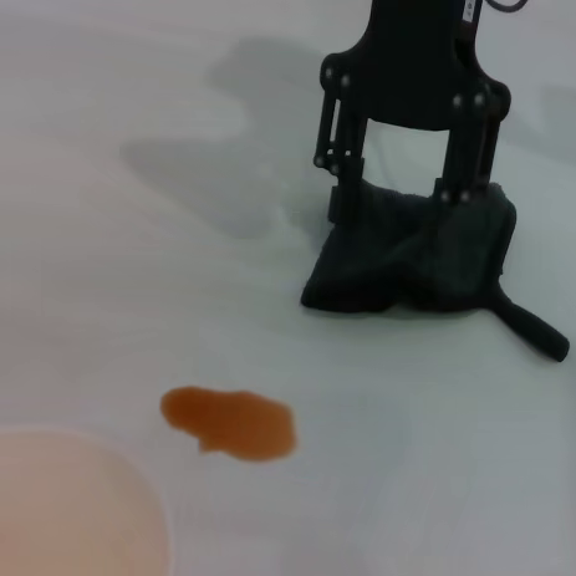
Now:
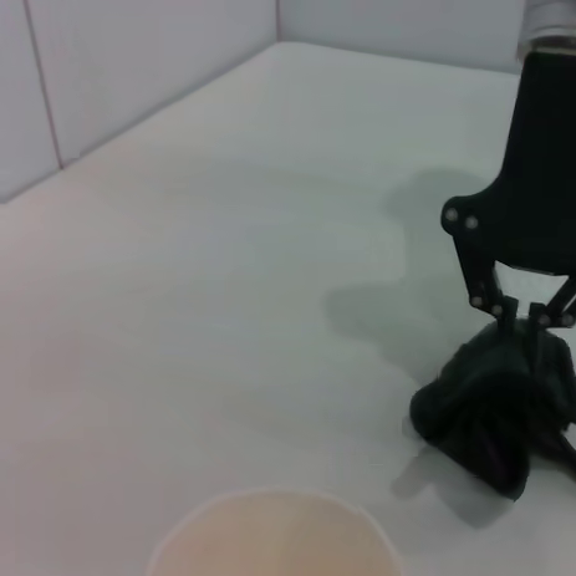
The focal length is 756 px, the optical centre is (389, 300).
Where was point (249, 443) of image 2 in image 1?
[35, 363]
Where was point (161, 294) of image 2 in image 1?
out of view
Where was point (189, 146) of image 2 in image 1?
out of view
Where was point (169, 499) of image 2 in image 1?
out of view
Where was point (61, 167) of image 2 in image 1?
out of view
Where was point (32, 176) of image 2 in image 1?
out of view
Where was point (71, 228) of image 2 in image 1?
out of view
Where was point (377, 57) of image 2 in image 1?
out of view
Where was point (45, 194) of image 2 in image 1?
out of view
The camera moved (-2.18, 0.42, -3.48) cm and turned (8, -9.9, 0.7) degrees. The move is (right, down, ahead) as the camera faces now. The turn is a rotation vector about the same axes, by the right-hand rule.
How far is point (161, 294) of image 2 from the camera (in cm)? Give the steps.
In image 1: out of view, so can't triangulate
Estimated depth ≈ 46.0 cm
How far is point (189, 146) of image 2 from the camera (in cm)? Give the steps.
In image 1: out of view, so can't triangulate
Estimated depth ≈ 63.7 cm
